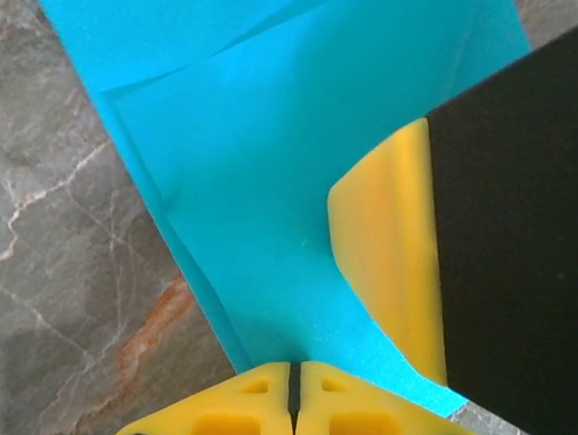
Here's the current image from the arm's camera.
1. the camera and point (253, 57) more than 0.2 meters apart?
No.
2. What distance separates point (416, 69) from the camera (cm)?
Roughly 10.0 centimeters.
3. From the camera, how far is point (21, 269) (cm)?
Close to 8.0 centimeters.
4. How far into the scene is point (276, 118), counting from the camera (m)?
It's about 0.090 meters away.
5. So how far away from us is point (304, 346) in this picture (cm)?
Roughly 9.6 centimeters.
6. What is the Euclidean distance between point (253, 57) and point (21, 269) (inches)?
My estimate is 2.3 inches.
